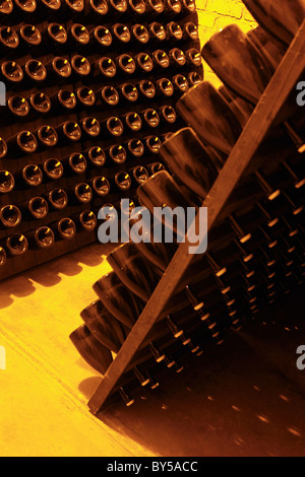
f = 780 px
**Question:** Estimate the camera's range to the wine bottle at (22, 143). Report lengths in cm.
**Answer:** 296.9

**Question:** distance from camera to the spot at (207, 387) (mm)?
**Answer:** 2503

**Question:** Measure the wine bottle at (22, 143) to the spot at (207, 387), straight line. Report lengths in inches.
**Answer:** 46.1

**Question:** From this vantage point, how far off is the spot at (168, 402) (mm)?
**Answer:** 2433

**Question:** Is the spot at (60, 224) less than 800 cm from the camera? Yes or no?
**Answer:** yes

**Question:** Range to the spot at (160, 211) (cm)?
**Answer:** 204.8

